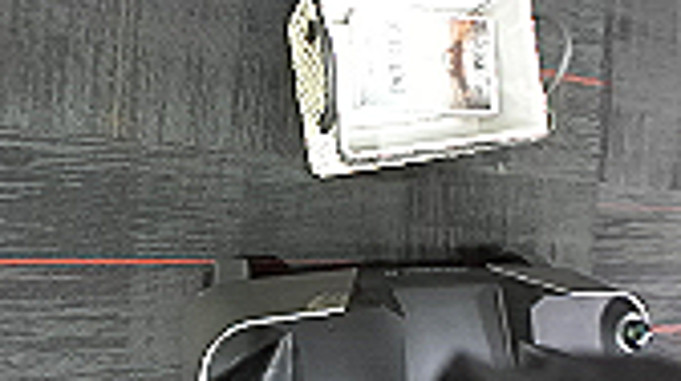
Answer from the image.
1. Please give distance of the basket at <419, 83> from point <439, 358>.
About 43.4cm
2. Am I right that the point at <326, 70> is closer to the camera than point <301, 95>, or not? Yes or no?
Yes
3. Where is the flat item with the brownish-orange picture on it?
It is inside the white basket.
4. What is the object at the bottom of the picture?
It is a dark device with pale curved edges, which looks like part of the gripper.
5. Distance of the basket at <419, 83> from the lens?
About 61.9cm
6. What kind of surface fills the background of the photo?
Dark grey carpet with thin red lines
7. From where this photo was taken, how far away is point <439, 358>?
About 48.7cm
